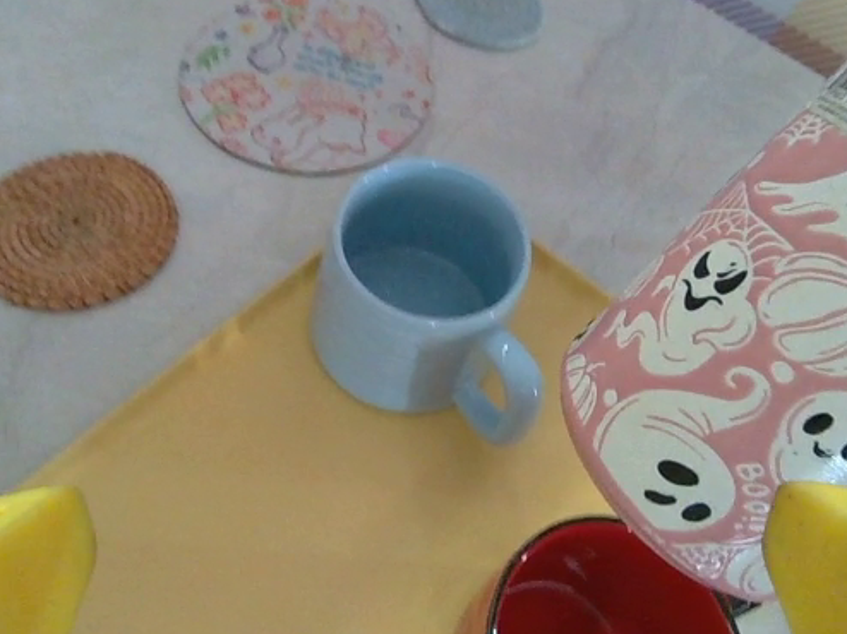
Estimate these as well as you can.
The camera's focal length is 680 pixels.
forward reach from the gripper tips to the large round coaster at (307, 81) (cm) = 40.9
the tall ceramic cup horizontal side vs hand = right
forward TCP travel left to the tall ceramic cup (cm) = 4.6
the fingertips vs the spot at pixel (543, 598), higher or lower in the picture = higher
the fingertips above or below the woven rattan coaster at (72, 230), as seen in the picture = below
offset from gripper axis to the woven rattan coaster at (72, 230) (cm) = left by 19.1, then down by 7.0
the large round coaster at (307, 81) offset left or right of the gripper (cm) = left by 7.9
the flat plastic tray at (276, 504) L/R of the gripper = left
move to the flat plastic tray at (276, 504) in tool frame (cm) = left by 6.7, then down by 16.0, then forward by 16.1
